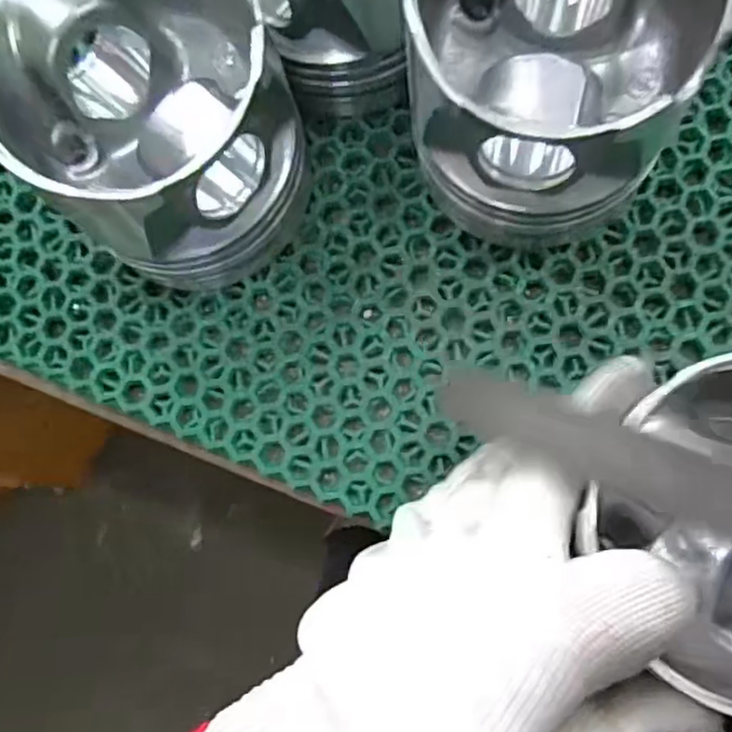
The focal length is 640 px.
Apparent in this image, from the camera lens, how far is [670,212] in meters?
0.243

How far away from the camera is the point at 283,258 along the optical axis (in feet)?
0.848

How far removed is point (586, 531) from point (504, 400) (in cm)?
8.5

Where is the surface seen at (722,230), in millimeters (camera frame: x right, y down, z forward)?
(130, -46, 240)

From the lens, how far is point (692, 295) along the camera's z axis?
0.236 m

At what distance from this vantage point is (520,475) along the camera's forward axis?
0.577 feet

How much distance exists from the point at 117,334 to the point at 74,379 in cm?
2.4

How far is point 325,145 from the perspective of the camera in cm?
26.6

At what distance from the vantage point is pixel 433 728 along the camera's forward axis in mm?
145

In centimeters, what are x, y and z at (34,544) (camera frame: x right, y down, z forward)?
(-50.3, 27.8, 95.3)

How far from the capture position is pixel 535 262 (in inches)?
9.71

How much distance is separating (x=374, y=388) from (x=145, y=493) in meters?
0.875

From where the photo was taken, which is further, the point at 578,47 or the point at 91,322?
the point at 91,322

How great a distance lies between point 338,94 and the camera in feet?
0.895

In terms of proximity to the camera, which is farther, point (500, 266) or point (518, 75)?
point (500, 266)

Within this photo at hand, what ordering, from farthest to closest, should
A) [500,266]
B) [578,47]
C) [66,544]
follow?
[66,544] → [500,266] → [578,47]

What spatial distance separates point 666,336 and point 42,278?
242mm

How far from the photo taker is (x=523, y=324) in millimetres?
241

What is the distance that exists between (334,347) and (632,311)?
0.110 metres

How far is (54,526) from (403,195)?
0.917m

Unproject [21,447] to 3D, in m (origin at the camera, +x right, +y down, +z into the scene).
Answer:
(-0.490, 0.125, 0.919)

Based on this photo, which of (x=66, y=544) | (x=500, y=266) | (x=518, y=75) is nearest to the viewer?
(x=518, y=75)
